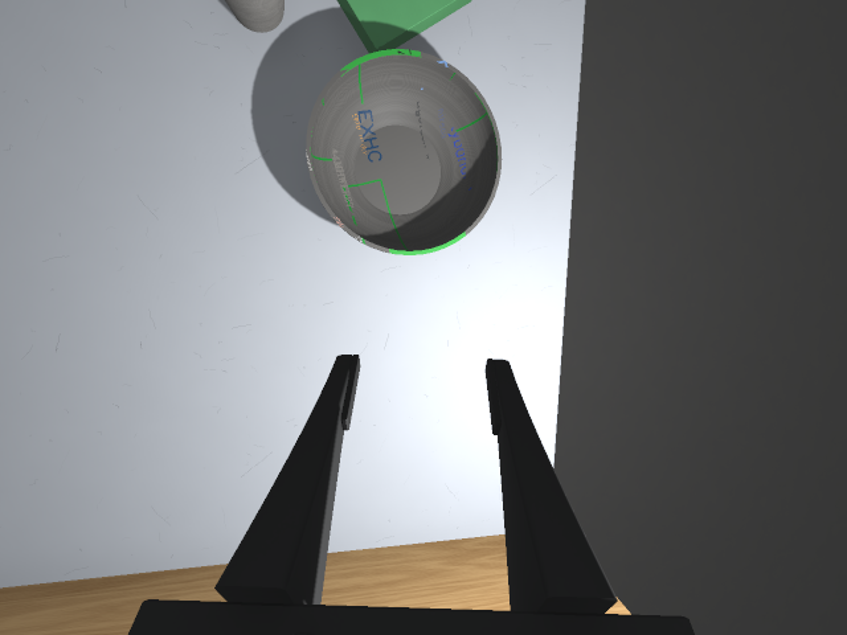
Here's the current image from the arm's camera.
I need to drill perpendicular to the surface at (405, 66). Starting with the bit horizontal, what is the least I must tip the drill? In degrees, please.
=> approx. 15°
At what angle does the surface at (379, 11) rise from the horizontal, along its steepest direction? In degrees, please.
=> approx. 0°
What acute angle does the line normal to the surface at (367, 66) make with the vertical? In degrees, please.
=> approx. 80°
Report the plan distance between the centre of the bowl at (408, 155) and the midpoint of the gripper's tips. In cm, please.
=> approx. 13 centimetres
